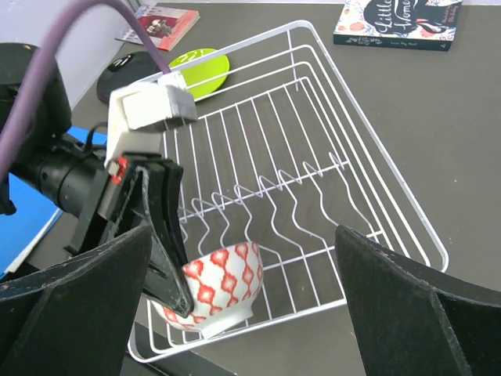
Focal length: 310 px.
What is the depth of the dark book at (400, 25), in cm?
51.1
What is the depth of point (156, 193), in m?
0.236
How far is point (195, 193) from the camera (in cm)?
49.5
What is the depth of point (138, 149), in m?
0.237
